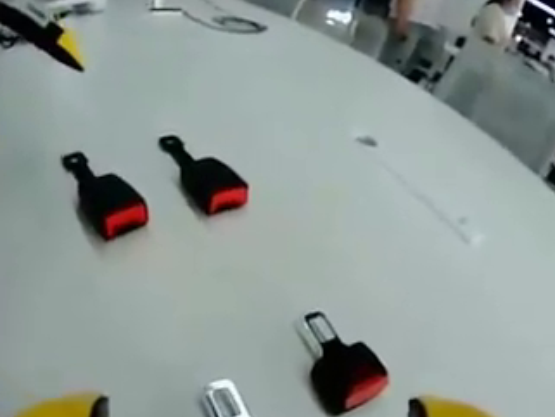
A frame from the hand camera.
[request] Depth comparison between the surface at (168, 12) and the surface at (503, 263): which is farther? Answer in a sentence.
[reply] The surface at (168, 12) is deeper.
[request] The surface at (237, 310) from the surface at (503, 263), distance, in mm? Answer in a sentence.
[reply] I get 411 millimetres.
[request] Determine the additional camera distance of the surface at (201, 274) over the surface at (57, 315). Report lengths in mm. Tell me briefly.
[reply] Something like 73 millimetres.
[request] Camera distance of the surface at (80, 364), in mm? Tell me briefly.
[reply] 219 millimetres, roughly.
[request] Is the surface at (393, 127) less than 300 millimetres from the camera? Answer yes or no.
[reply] no
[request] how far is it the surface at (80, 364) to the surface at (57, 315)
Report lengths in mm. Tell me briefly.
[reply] About 47 millimetres.
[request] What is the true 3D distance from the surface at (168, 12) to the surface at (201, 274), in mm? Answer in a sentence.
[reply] They're about 1082 millimetres apart.
